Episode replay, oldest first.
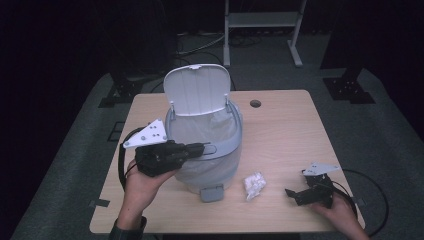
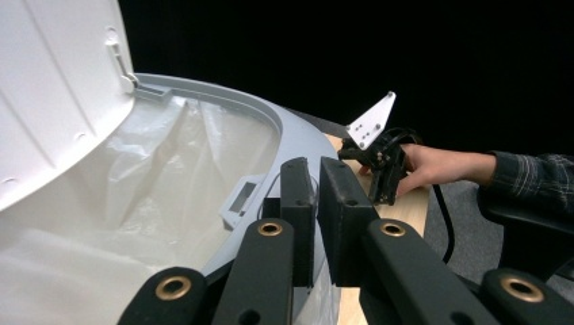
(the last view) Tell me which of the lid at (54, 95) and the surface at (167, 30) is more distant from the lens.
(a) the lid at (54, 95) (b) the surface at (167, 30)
b
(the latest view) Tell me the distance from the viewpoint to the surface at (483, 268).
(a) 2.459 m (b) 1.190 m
b
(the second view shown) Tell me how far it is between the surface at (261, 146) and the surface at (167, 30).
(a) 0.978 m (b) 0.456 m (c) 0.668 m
c
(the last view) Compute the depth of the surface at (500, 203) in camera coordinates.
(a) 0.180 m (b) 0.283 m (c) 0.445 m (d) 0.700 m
c
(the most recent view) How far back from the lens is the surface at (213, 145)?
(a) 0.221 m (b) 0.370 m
a
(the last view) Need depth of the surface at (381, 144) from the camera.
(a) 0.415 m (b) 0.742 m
a
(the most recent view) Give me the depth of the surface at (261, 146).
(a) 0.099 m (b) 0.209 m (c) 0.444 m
b
